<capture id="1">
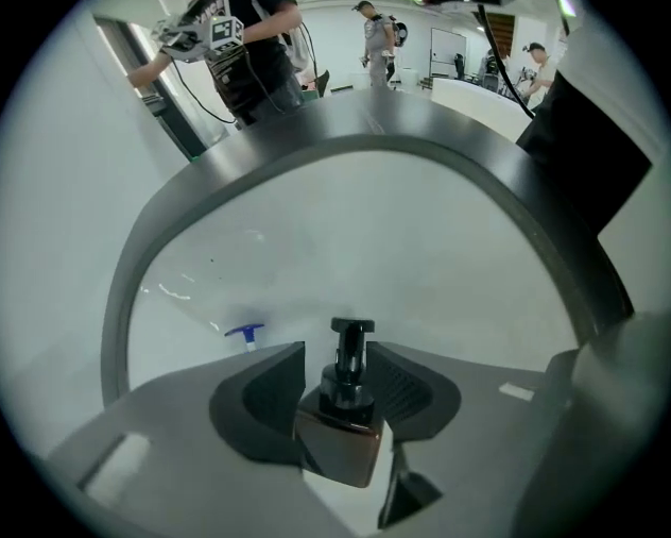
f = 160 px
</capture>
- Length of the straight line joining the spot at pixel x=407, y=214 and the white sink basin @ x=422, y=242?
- 3.0 centimeters
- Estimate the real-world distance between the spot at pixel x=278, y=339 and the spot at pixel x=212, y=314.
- 7.9 centimeters
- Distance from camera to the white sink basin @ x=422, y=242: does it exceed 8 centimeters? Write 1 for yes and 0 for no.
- 1
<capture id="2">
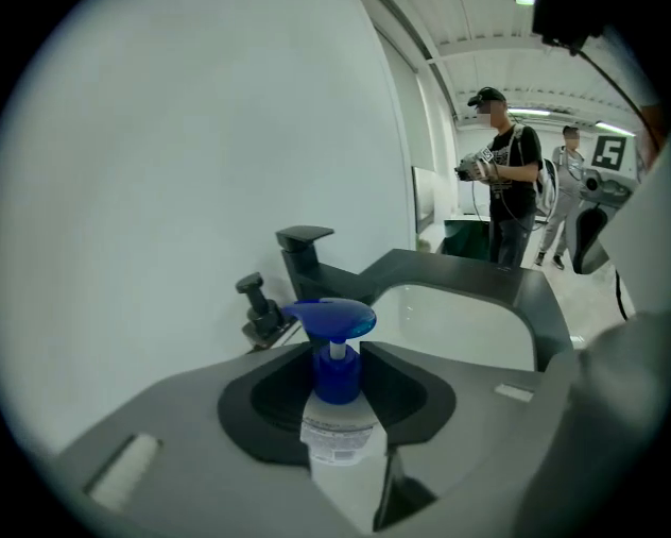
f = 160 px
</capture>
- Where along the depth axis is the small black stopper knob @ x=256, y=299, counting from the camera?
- 19.5 centimeters
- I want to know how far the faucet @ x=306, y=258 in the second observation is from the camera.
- 22.4 centimeters
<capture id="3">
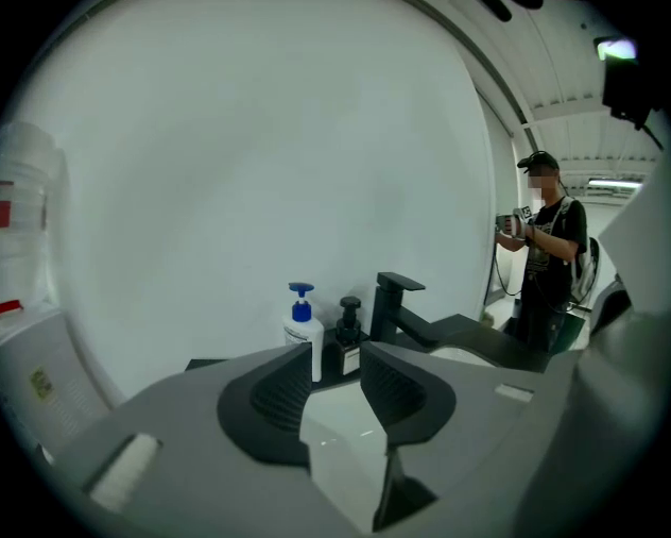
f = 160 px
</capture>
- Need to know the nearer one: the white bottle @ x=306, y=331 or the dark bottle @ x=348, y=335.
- the white bottle
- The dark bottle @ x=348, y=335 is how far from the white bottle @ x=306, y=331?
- 8.1 centimeters
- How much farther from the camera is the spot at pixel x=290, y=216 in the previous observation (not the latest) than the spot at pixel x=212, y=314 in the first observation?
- 12.8 centimeters
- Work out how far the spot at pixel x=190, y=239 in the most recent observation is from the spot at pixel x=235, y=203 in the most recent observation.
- 9.8 centimeters
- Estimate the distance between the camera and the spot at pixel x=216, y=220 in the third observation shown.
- 22.3 centimeters
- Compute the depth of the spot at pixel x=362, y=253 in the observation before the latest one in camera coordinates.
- 44.8 centimeters
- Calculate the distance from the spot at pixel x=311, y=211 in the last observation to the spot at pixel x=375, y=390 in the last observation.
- 27.2 centimeters
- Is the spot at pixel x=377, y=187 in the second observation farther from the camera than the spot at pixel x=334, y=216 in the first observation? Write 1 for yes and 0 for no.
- 1
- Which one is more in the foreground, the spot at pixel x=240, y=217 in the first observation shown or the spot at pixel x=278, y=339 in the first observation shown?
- the spot at pixel x=240, y=217 in the first observation shown
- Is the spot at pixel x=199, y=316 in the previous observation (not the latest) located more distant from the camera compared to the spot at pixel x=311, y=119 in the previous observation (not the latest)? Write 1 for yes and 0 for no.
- 0
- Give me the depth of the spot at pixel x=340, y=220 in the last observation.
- 29.8 centimeters
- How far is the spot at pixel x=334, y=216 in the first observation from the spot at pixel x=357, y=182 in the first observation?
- 3.2 centimeters
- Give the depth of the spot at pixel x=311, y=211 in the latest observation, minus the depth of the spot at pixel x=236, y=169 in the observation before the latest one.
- 8.0 centimeters
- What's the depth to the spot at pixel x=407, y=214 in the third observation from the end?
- 11.9 centimeters
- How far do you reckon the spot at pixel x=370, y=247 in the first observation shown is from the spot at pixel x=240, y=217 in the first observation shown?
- 11.0 centimeters
